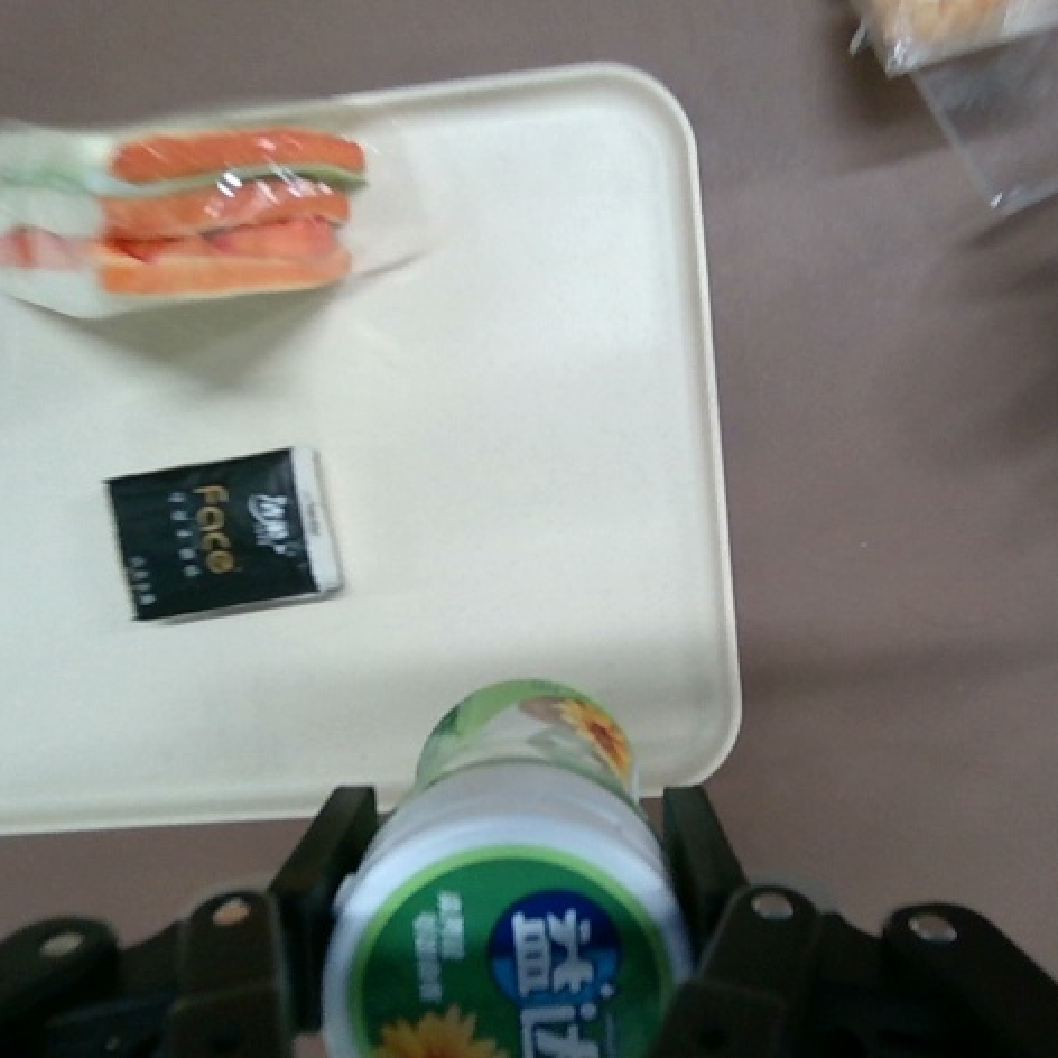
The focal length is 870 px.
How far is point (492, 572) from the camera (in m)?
0.334
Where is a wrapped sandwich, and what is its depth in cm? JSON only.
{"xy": [191, 209], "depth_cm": 25.1}
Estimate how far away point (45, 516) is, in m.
0.343
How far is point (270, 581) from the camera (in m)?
0.313
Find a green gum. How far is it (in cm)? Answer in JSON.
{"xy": [512, 893], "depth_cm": 11.7}
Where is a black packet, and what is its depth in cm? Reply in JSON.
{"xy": [225, 534], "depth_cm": 31.0}
